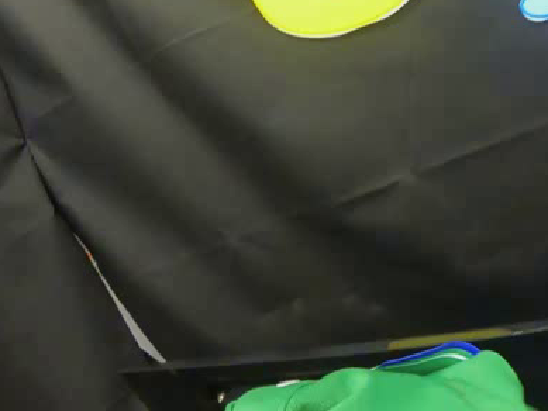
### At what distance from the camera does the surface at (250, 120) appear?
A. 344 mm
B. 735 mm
B

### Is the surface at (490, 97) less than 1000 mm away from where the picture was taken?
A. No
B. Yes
B

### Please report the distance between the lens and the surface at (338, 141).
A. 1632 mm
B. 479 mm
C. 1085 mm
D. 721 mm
D

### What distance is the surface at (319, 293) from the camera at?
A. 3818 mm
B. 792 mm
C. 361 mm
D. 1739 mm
B

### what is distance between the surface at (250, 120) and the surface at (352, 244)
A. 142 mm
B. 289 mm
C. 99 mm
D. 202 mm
B

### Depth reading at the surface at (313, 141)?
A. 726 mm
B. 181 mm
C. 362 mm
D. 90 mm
A

